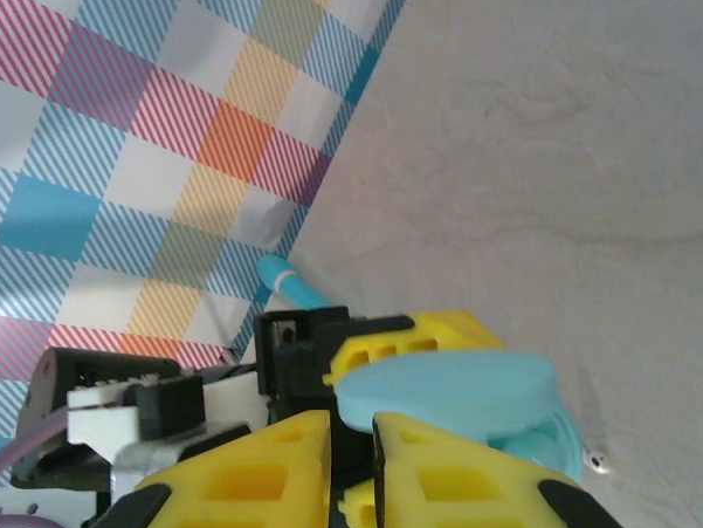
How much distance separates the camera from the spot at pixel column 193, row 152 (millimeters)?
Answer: 600 mm
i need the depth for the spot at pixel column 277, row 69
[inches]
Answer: 24.6 in
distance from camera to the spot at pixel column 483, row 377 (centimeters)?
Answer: 10.8 cm
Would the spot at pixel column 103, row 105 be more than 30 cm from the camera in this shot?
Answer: yes
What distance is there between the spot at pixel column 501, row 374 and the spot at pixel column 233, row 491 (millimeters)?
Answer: 66 mm
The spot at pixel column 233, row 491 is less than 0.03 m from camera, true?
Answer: no
